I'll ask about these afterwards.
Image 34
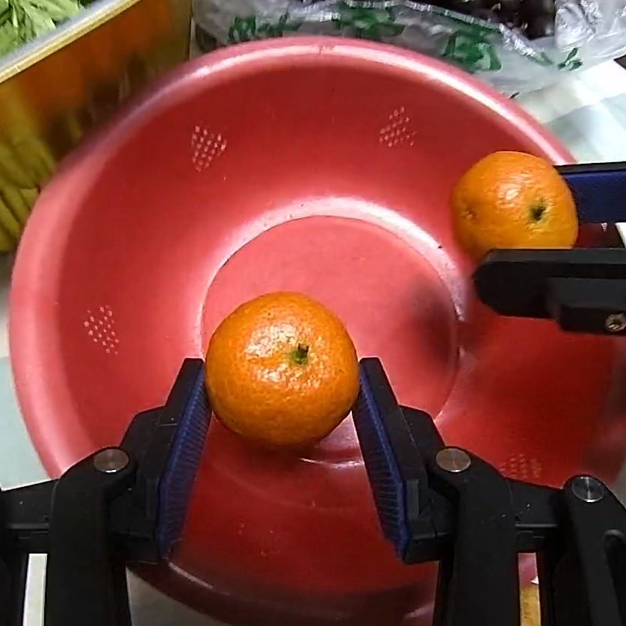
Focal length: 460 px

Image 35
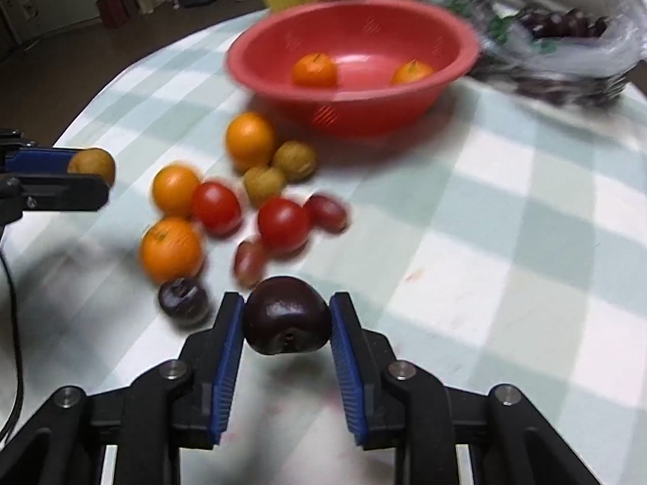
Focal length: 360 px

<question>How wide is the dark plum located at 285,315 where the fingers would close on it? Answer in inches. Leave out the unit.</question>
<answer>1.1</answer>
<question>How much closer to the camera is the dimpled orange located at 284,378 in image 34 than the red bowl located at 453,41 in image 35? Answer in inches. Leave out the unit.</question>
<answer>5.5</answer>
